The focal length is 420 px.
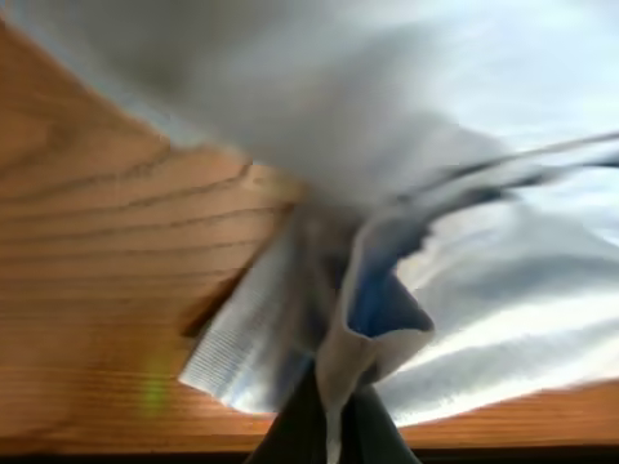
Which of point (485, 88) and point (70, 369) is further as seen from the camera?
point (70, 369)

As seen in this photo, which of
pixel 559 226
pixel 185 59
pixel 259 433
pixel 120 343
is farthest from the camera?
pixel 259 433

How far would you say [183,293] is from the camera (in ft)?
0.56

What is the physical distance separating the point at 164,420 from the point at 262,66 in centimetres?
19.7

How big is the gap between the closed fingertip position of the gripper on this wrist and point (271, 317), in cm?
8.4

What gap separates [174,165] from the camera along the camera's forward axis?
0.14 metres

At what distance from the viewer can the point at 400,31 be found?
0.370 ft

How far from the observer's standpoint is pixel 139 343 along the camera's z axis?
0.619ft

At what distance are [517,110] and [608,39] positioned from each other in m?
0.03

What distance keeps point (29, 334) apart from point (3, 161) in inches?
3.24

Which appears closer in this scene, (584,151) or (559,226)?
(584,151)

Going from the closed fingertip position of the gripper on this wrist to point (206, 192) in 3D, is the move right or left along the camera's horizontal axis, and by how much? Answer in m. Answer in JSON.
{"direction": "left", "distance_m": 0.040}

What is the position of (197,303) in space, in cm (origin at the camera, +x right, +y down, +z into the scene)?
(-4.6, 3.0, 17.6)

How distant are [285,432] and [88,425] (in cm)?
21.0

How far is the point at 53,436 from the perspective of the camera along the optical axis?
22.8cm

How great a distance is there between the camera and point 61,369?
0.19 metres

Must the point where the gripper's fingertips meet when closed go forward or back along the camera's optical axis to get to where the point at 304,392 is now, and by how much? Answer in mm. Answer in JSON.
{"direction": "back", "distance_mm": 19}

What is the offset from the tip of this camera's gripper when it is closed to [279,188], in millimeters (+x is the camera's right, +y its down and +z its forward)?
(-16, -49, 50)

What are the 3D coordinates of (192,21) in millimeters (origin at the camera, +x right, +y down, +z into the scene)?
(-30, -54, 108)

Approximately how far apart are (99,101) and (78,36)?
1.7cm

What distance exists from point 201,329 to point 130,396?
62mm

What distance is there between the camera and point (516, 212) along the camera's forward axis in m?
0.16

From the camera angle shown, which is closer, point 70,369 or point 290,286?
point 290,286

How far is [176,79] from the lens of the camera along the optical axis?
11.8 centimetres

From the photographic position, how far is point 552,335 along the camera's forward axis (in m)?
0.20

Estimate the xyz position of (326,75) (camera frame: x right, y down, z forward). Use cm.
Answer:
(0.5, -4.5, 12.0)

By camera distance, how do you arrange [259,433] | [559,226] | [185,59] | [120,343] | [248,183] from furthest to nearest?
[259,433] → [120,343] → [559,226] → [248,183] → [185,59]
